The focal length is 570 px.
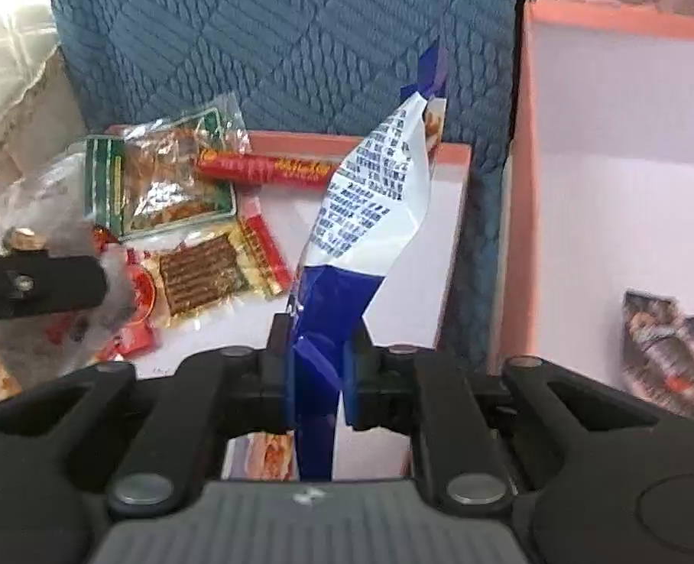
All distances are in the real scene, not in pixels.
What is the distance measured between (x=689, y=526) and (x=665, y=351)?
234 mm

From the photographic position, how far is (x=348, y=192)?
0.121m

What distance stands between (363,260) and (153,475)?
6.5 centimetres

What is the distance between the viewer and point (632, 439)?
2.59 inches

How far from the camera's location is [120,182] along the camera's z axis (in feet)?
1.287

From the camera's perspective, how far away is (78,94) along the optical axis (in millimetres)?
409

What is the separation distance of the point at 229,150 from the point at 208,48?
76mm

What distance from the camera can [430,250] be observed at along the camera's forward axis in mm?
343

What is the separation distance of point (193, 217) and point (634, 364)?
0.293 metres

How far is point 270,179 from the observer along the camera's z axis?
1.229ft

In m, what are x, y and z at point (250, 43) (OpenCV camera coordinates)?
(-0.066, -0.162, 0.359)

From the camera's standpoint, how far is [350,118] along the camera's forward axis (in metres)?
0.380

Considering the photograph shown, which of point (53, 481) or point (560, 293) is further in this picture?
point (560, 293)

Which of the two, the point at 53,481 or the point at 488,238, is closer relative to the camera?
the point at 53,481

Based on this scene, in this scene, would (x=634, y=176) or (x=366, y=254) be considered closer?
(x=366, y=254)

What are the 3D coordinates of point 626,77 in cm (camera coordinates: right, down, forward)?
(17.5, -12.0, 30.2)

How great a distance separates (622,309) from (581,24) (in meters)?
0.164

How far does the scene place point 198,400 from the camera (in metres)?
0.080

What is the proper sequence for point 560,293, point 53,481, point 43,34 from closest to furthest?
point 53,481 < point 560,293 < point 43,34

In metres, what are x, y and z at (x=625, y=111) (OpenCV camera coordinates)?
(0.181, -0.103, 0.321)

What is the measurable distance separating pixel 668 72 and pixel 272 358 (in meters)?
0.315

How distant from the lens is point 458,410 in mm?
80

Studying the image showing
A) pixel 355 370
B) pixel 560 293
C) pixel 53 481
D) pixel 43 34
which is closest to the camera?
pixel 53 481
